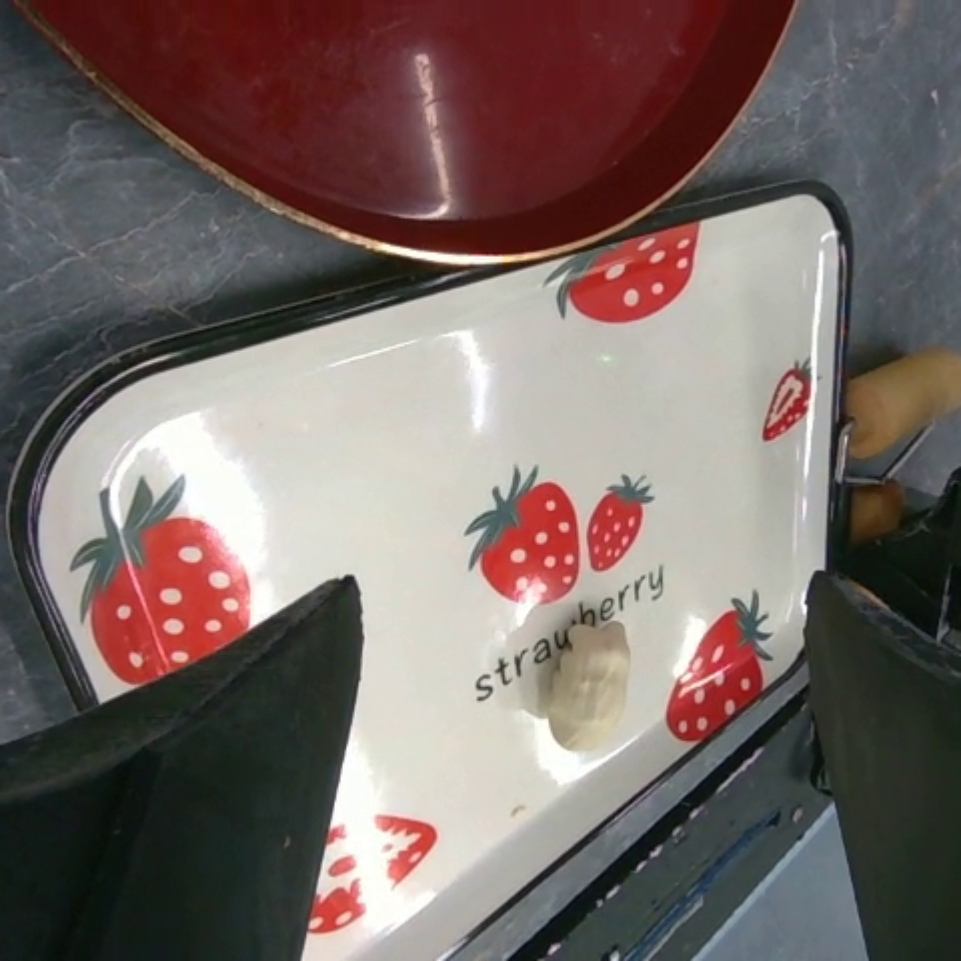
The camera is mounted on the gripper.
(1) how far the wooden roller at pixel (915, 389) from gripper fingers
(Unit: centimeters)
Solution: Roughly 38.5 cm.
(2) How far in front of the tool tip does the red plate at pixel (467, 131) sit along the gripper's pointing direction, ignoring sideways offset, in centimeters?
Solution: Still 17.0 cm.
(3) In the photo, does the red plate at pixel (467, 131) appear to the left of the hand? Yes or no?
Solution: yes
